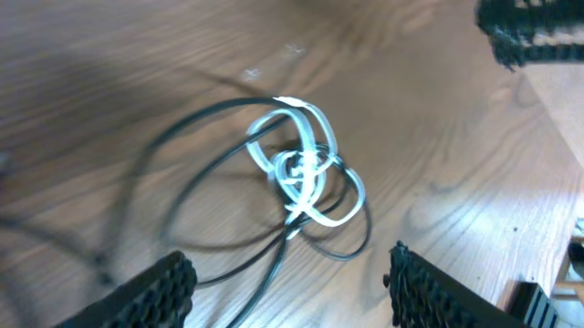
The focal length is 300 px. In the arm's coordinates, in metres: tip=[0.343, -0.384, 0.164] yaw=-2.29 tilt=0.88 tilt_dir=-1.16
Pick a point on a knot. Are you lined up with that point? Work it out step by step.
Knot: pixel (295, 168)
Where the gripper would land if lowered straight down: (197, 263)
Error right in the image ≈ 0.077 m
Error up in the image ≈ 0.086 m
Image right, in the arm's axes = (cos(yaw), sin(yaw)) = (cos(-2.29), sin(-2.29)) = (-0.659, -0.752)
Image up, in the arm's axes = (-sin(yaw), cos(yaw)) = (0.752, -0.659)
Move = error right × image right + error up × image up = 0.077 × (-0.659, -0.752) + 0.086 × (0.752, -0.659) = (0.014, -0.115) m
New position = tip + move = (0.343, -0.384) + (0.014, -0.115) = (0.357, -0.499) m
Length of the move = √(0.014² + (-0.115)²) = 0.116 m
Lined up (within 0.02 m)? 0.116 ≥ 0.02, so no
